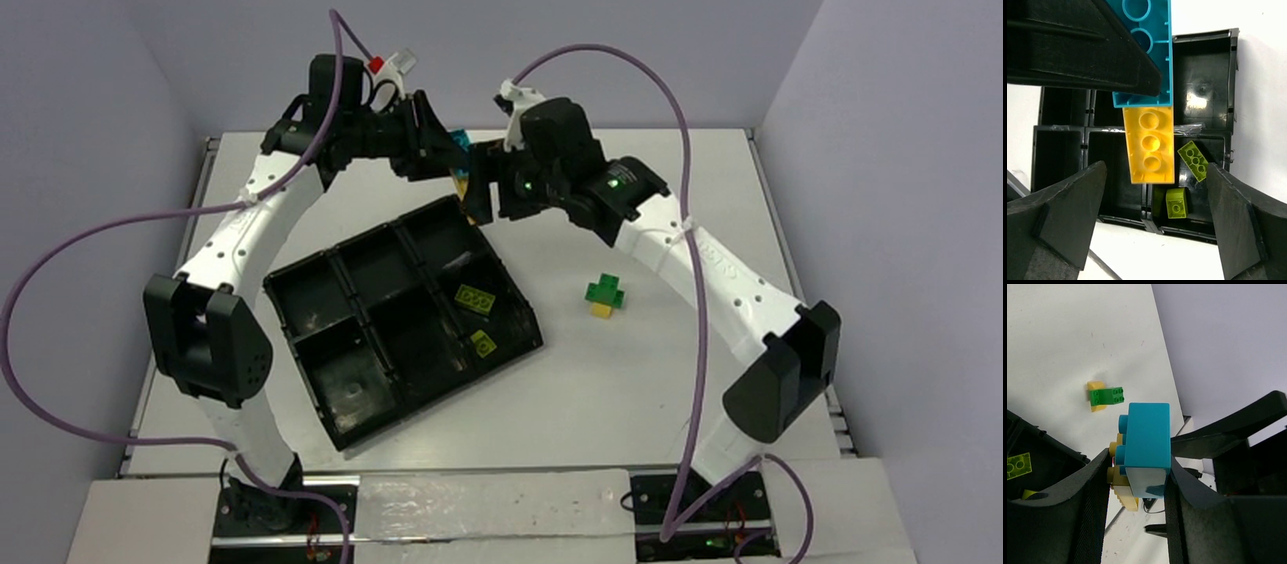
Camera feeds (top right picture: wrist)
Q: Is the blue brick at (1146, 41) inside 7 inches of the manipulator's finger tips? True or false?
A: true
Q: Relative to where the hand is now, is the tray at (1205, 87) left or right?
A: right
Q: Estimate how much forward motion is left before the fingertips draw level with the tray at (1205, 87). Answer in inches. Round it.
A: roughly 10 inches
